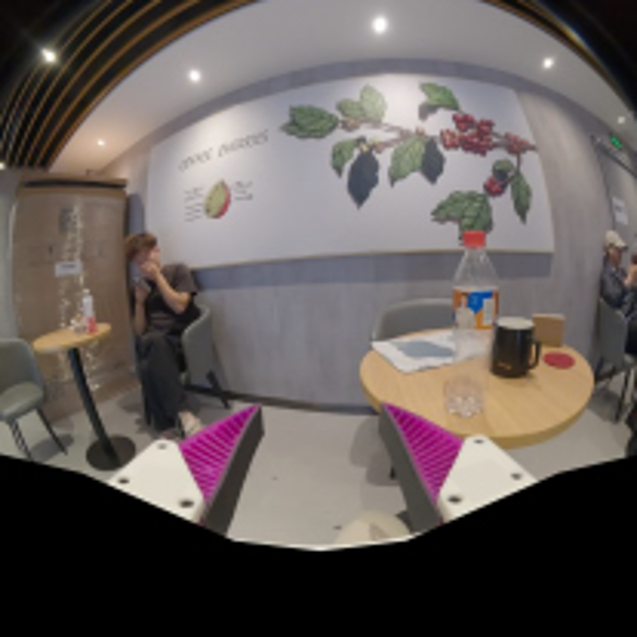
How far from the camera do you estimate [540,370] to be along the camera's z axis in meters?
0.387

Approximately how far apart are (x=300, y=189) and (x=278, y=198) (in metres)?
0.144

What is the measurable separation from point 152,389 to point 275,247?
113.0cm

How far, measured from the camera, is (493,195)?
3.849ft

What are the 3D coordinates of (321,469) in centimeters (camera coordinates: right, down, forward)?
(1.4, 75.3, 119.3)

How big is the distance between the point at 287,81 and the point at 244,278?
4.750 ft

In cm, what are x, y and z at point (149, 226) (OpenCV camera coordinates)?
(-139.5, -74.0, 179.4)

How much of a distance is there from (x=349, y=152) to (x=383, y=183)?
0.898 ft

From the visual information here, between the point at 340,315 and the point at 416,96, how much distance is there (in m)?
1.488

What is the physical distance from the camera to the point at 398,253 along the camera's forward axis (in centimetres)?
143.6

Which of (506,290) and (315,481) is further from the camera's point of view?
(506,290)

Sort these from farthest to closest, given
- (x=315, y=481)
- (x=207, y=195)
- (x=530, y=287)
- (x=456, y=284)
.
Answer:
(x=207, y=195) → (x=530, y=287) → (x=315, y=481) → (x=456, y=284)

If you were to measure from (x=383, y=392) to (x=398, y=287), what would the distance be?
114.5 cm

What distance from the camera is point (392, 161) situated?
1282 mm

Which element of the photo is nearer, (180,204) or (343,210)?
(343,210)

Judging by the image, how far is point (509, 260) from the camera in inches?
49.43

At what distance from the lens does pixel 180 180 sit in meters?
1.636

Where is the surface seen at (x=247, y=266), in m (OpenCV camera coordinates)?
(-0.459, -0.336, 1.683)

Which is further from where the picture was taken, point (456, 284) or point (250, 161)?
point (250, 161)

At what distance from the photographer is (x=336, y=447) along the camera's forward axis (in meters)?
1.363

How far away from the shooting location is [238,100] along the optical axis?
139.2cm

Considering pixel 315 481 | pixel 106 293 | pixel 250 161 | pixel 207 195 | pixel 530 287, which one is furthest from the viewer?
pixel 106 293

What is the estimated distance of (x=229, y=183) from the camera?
1.548 metres
